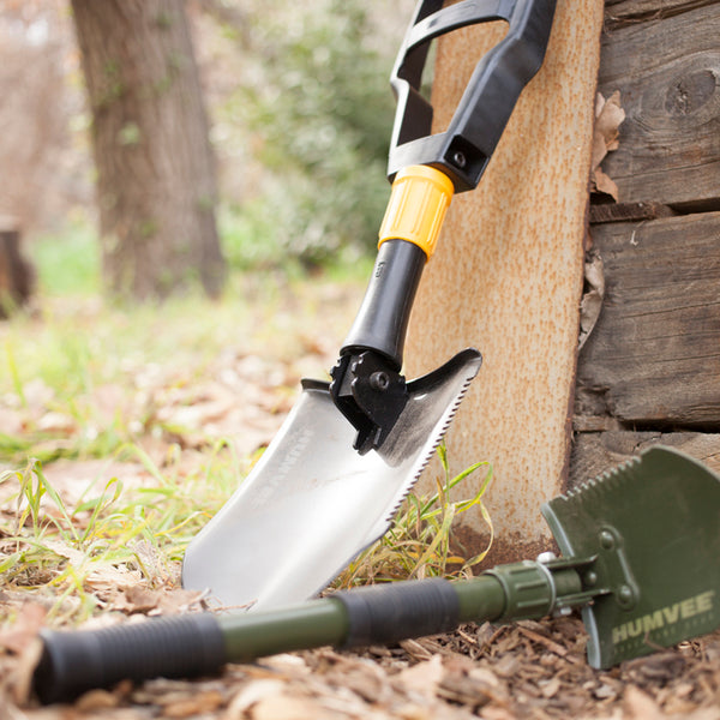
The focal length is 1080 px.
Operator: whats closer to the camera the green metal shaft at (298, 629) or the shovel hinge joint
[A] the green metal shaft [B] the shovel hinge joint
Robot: A
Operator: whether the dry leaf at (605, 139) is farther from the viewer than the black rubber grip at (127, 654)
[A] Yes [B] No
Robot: A
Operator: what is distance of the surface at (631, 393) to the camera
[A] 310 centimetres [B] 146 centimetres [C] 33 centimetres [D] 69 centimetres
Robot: D
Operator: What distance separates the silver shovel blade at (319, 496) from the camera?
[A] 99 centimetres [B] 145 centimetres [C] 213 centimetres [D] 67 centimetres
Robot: D
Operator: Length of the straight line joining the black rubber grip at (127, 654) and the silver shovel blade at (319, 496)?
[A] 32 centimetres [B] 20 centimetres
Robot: B
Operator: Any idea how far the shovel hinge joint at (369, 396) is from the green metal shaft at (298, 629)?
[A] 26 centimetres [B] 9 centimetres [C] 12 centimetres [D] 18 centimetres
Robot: D
